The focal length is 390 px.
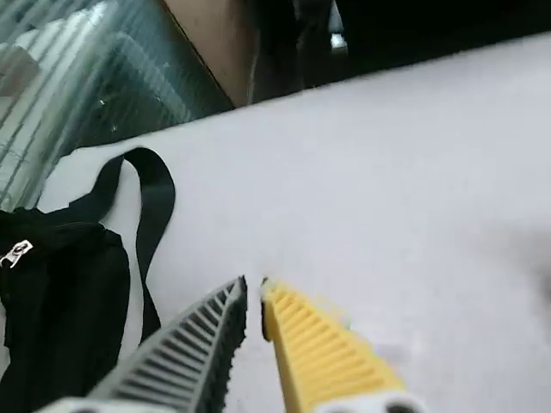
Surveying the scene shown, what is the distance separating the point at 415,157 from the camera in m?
0.343

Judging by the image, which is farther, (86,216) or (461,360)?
(86,216)

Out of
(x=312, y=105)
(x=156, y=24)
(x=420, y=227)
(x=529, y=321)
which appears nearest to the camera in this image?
(x=529, y=321)

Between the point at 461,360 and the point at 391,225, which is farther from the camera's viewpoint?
the point at 391,225

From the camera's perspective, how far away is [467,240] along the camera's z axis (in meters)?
0.293

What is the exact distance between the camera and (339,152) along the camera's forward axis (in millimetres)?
374

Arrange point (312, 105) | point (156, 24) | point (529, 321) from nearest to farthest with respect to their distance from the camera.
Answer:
1. point (529, 321)
2. point (312, 105)
3. point (156, 24)

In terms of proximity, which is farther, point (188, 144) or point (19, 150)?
point (19, 150)

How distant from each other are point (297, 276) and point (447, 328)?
118 mm

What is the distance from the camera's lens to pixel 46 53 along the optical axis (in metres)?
0.692

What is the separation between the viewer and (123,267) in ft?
1.262

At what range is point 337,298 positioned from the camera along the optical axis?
1.005ft

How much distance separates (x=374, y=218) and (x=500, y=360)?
0.437ft

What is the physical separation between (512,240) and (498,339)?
0.237 ft

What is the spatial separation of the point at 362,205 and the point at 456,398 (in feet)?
0.520

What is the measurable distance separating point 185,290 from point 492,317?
250mm

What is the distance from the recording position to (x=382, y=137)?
1.199 feet

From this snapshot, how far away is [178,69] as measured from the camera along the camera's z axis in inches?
39.68

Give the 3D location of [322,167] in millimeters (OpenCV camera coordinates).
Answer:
(44, -39, 373)

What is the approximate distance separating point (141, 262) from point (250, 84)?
3.213 ft

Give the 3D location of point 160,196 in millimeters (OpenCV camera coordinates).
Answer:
(-125, -12, 421)

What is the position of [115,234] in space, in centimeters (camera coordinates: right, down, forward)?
(-16.7, 2.8, 40.4)

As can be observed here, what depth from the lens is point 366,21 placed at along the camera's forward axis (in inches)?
23.55
